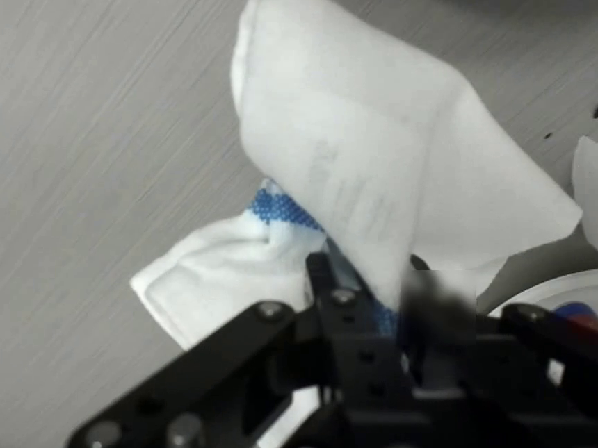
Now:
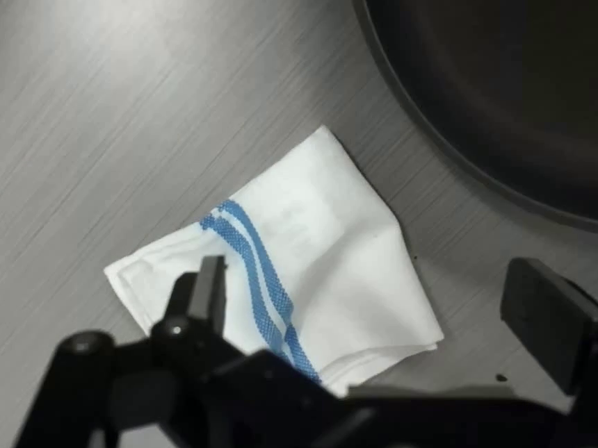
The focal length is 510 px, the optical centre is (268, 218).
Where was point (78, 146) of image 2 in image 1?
out of view
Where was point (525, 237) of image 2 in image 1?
[432, 3]
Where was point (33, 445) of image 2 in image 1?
on the gripper
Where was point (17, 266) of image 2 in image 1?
out of view
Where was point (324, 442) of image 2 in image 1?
on the gripper
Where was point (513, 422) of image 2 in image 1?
on the gripper
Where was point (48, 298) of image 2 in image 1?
out of view
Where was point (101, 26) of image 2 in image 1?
out of view
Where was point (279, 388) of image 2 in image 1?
on the gripper
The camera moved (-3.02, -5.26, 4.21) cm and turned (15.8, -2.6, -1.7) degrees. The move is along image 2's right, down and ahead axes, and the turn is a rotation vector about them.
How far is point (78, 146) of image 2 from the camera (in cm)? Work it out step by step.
In image 1: out of view, so can't triangulate
Estimated depth ≈ 31.3 cm
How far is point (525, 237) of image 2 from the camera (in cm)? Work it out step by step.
In image 1: (432, 3)
Lens distortion: small
Without the rotation = (432, 3) rotated by (-15.8, 2.6, 1.7) degrees = (449, 158)
Parallax in y = 158 - 237 = -79 px
Pixels from centre = 158 - 218 = -60 px
Depth = (focal length * move down - pixels from centre * move ahead) / parallax = (510 * (-5.26) - (-60) * 4.21) / (-79) = (-2682.6 - (-252.6)) / (-79) = -2430 / (-79) = 30.8 cm
